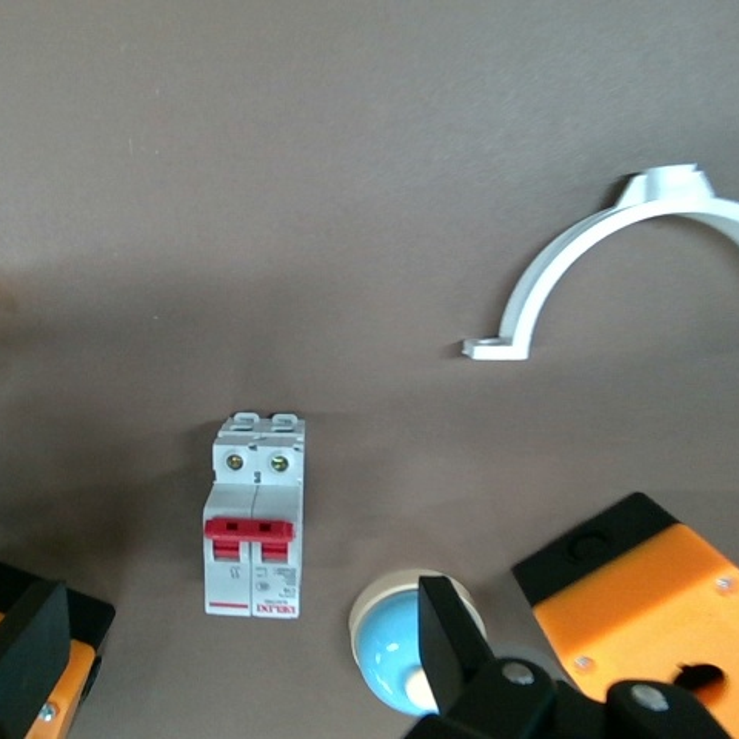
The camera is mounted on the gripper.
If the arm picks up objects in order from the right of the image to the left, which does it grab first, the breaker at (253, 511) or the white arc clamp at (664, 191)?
the white arc clamp
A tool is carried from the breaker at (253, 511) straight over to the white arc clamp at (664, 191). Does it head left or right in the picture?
right
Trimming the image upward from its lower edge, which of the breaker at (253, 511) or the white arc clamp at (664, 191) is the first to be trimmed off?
the breaker
